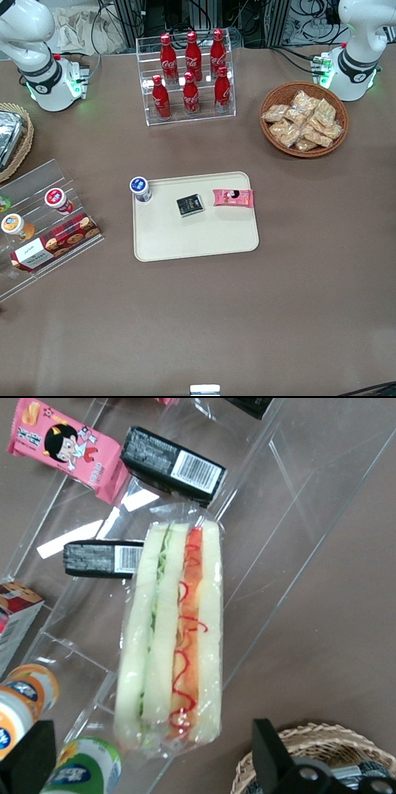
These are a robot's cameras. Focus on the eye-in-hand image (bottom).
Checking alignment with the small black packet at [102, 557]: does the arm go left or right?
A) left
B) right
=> A)
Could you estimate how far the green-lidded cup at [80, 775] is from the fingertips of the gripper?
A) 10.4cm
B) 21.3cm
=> A)
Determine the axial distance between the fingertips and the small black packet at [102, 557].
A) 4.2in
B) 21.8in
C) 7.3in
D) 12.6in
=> A)
